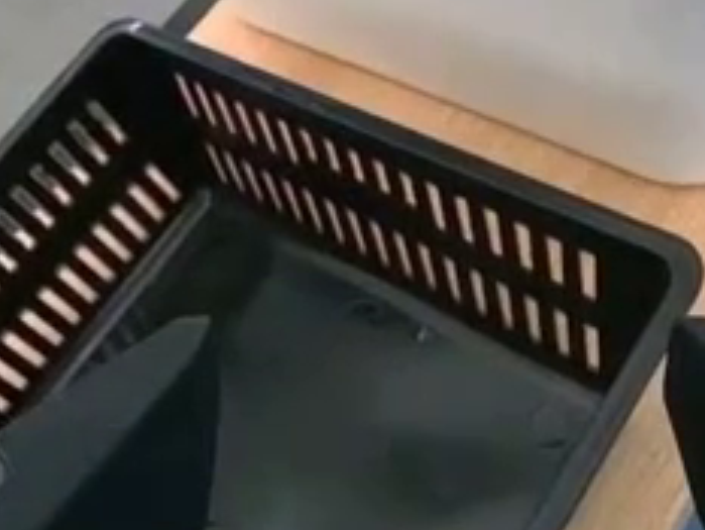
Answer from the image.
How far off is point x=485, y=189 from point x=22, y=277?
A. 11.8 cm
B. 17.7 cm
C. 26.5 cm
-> A
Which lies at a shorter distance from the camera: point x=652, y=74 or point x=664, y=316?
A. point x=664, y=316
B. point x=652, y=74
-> A
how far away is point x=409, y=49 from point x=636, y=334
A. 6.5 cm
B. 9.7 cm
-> B
